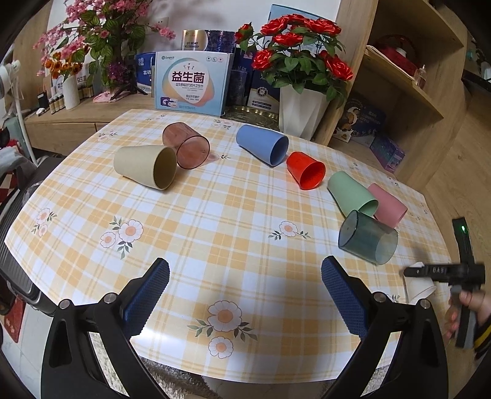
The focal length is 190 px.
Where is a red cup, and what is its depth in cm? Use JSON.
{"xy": [302, 169], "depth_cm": 33.6}
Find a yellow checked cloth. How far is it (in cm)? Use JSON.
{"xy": [246, 309], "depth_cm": 19.5}
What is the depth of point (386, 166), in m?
0.627
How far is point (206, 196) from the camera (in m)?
0.305
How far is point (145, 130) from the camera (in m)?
0.427
